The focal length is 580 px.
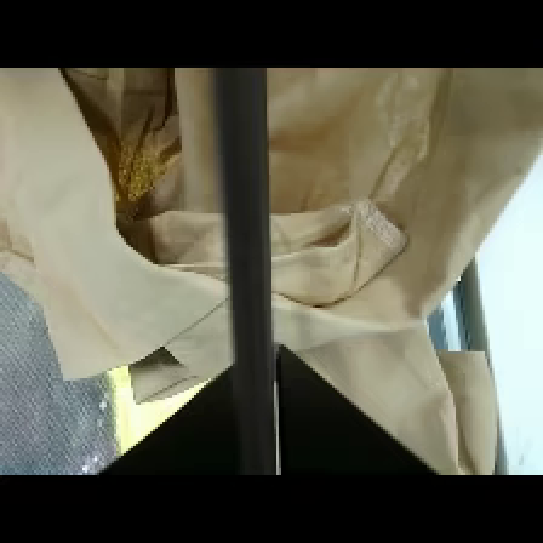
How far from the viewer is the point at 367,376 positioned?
0.257m

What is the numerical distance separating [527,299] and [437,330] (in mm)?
55

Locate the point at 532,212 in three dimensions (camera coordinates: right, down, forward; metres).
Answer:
(0.153, -0.038, 0.319)

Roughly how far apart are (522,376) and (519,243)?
7.2 centimetres

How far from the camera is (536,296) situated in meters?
0.315

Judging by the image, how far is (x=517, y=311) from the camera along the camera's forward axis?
312 millimetres

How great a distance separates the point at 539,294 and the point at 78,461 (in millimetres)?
255

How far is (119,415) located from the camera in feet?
0.926

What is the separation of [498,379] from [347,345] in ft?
0.337

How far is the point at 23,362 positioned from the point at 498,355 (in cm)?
24.2

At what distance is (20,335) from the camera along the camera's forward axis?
279mm

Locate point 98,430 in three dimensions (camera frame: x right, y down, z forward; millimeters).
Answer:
(-75, 73, 283)

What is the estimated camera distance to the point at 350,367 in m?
0.257

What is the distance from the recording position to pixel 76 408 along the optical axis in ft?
0.928

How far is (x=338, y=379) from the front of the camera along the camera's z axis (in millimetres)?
256

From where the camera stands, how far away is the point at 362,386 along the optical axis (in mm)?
257

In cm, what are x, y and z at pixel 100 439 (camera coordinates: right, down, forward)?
(-7.4, 7.7, 28.3)

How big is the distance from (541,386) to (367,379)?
0.386 feet
